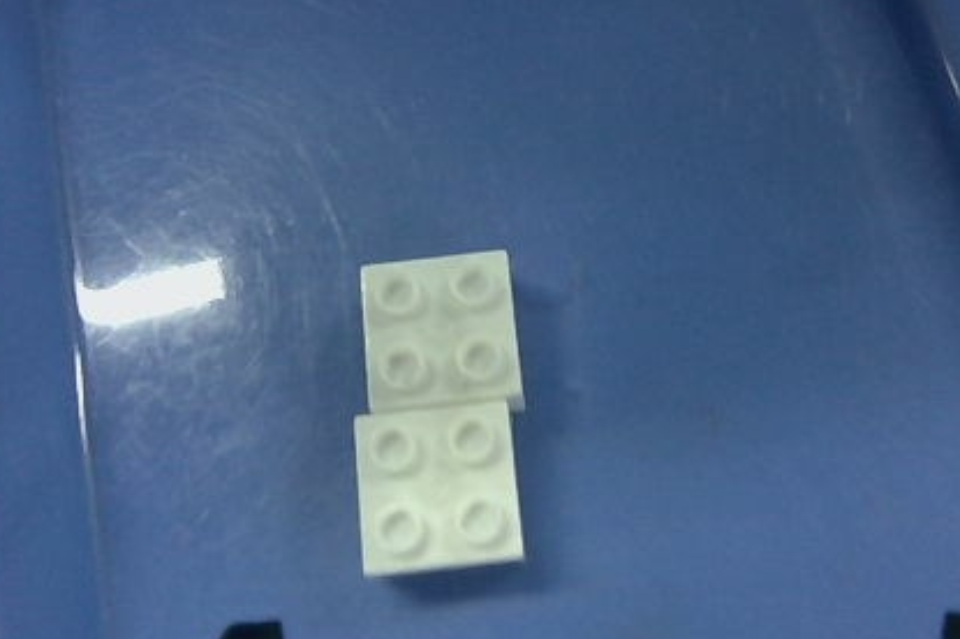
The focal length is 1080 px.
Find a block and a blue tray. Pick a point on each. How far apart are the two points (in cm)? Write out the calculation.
Block: pixel (438, 485), depth ≈ 22.0 cm
Blue tray: pixel (695, 5), depth ≈ 27.3 cm
Difference across the image ≈ 12.6 cm
Depth difference = 27.3 − 22.0 = 5.3 cm
Total distance = √(difference across the image² + depth difference²) = √(12.6² + 5.3²) = 13.7 cm
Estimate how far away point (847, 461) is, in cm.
23.6
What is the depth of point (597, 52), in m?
0.270
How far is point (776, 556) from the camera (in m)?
0.231
